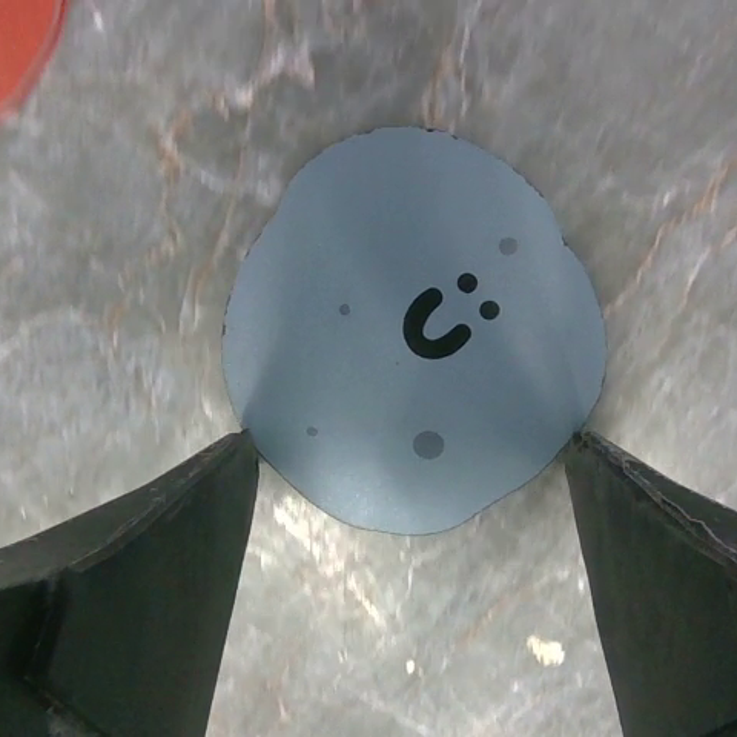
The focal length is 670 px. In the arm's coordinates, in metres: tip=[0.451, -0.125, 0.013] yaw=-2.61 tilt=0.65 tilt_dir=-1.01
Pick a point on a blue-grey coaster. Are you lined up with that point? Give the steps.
Blue-grey coaster: pixel (413, 337)
Spot straight below the gripper: (410, 443)
Gap right in the picture ≈ 0.002 m
Gap up in the picture ≈ 0.025 m
Picture right, in the arm's axes = (cos(yaw), sin(yaw)) = (cos(-2.61), sin(-2.61)) = (-0.862, -0.507)
Picture up, in the arm's axes = (-sin(yaw), cos(yaw)) = (0.507, -0.862)
Move = gap right × picture right + gap up × picture up = 0.002 × (-0.862, -0.507) + 0.025 × (0.507, -0.862) = (0.011, -0.023) m
Goal = tip + move = (0.451, -0.125) + (0.011, -0.023) = (0.462, -0.148) m
Distance to move = √(0.011² + (-0.023)²) = 0.025 m
Lined up (within 0.02 m)? 0.025 ≥ 0.02, so no
